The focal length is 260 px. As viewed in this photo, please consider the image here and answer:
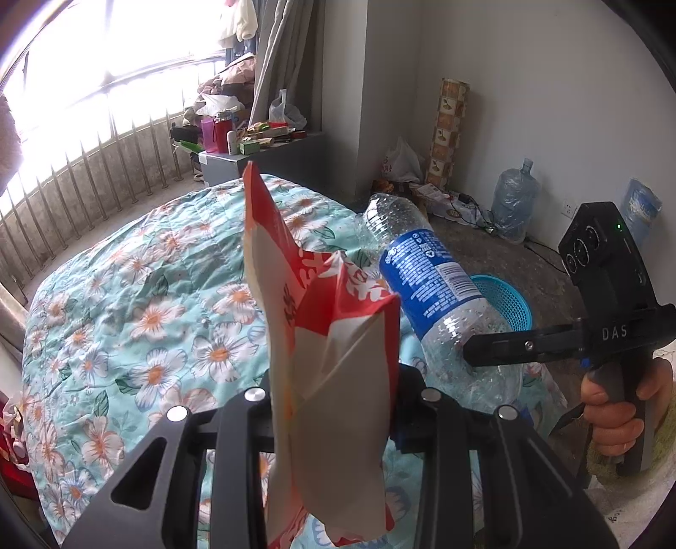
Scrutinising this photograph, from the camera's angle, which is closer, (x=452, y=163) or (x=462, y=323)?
(x=462, y=323)

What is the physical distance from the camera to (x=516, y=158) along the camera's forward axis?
114.5cm

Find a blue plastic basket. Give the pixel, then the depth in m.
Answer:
(507, 300), 0.725 m

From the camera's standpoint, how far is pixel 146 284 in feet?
0.844

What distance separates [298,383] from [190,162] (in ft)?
7.831

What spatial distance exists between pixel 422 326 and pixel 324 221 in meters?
0.224

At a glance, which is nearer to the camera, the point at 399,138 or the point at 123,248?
the point at 123,248

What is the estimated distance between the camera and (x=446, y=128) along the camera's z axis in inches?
46.58

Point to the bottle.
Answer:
(431, 279)

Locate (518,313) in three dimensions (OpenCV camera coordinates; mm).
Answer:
(568, 93, 674)

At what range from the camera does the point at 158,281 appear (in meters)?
0.264

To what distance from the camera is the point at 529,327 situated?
0.591 m

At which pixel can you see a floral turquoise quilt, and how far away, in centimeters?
(140,296), 24.6 centimeters

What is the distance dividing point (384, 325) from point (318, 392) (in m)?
0.030

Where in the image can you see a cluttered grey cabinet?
(254, 156)

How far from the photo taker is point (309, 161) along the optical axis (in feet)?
3.897

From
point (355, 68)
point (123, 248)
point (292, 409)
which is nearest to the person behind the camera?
point (292, 409)

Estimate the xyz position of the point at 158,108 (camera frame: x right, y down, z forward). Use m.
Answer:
(-1.383, -1.356, 1.290)

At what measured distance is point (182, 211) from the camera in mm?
366

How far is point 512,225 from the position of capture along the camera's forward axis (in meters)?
1.230

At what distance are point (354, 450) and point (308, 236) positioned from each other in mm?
280
